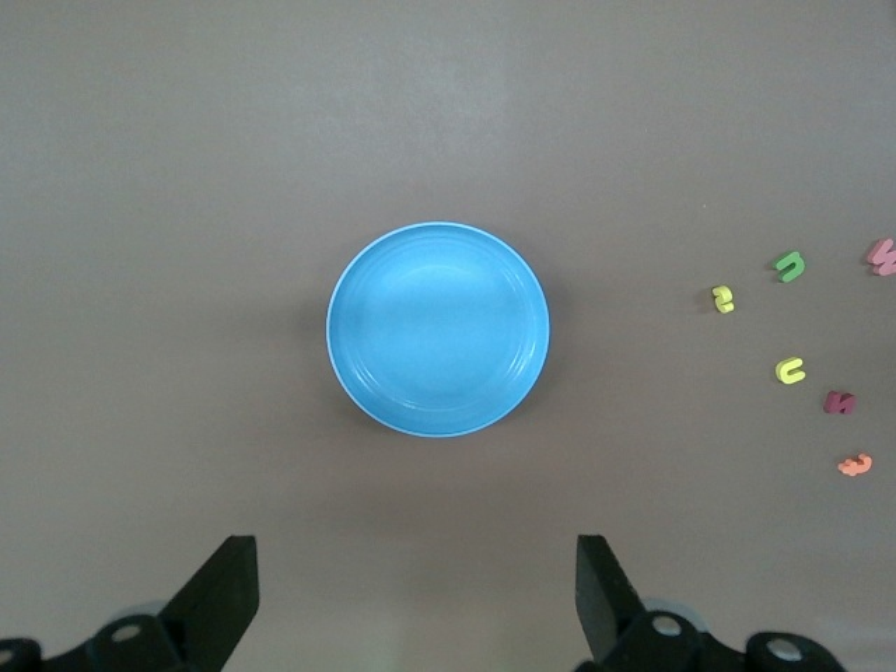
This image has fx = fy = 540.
the blue plate at 437,318 width (real) ... 195 millimetres.
